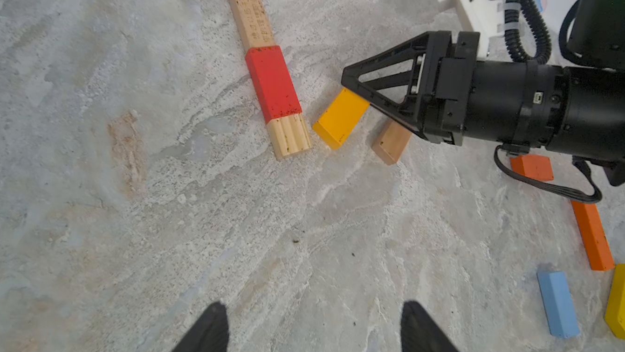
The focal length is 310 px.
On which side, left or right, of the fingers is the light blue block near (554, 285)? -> Right
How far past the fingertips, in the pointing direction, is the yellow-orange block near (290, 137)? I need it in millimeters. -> Around 161mm
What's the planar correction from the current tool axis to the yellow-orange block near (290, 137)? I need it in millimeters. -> 21mm left, 27mm down
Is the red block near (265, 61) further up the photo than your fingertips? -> Yes
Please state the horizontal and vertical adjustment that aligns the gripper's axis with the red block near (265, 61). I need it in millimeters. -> 43mm left, 22mm up
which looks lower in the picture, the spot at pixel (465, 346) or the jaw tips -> The spot at pixel (465, 346)
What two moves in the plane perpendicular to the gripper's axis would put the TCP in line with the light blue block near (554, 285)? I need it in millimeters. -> 261mm right, 203mm down
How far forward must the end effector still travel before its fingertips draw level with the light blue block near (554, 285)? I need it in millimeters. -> Around 174mm
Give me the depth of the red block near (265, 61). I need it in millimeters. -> Around 260mm
